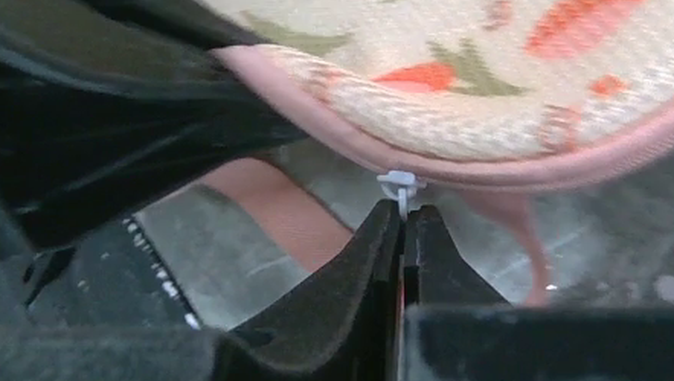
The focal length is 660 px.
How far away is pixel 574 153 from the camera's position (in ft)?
0.383

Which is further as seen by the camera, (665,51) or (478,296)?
(665,51)

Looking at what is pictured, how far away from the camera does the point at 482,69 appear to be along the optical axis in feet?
0.474

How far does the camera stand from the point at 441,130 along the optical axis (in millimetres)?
129

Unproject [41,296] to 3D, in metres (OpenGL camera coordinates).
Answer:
(-0.144, -0.052, -0.357)

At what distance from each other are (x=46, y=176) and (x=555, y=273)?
131 mm

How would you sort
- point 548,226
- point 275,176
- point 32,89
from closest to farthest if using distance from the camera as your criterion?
point 32,89 → point 548,226 → point 275,176

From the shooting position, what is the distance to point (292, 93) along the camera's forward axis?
0.146m

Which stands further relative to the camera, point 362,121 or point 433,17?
point 433,17

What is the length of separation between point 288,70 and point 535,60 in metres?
0.054

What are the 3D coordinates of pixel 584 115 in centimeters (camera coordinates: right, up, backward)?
(4.6, 1.4, -11.7)

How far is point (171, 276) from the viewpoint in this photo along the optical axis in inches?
11.82

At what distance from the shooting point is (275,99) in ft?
0.493

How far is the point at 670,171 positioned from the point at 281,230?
14.2 cm

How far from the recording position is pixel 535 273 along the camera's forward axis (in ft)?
0.615

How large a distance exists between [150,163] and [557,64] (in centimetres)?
9.6

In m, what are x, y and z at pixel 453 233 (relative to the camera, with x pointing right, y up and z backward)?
(0.037, -0.014, -0.209)

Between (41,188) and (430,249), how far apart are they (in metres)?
0.086

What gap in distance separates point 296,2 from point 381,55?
1.58 inches

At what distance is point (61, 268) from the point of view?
1.150ft

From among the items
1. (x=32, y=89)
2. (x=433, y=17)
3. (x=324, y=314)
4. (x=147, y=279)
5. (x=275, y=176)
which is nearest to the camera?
(x=324, y=314)

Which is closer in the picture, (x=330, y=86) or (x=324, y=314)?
(x=324, y=314)

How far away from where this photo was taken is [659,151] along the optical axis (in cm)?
11.2
